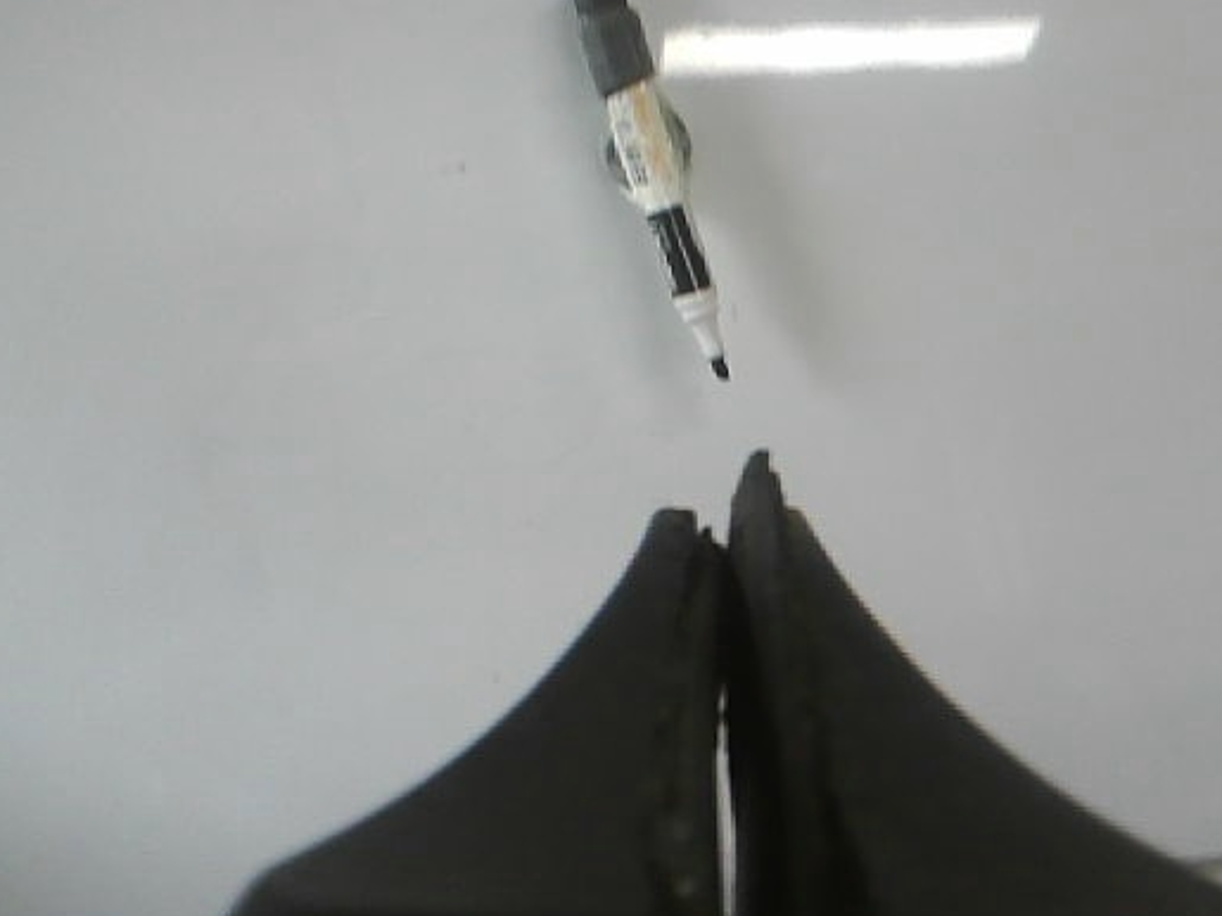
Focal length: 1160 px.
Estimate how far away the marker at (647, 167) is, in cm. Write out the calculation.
Real size ≈ 2.3 cm
Endpoints: (618, 175), (687, 158)
Apparent size = √((687 − 618)² + (175 − 158)²) = 71 px
Distance = focal length × real size ÷ apparent size = 1160 × 2.3 ÷ 71 = 37.6 cm
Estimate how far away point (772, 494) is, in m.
0.117
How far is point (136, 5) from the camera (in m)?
0.369
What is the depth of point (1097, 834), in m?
0.066
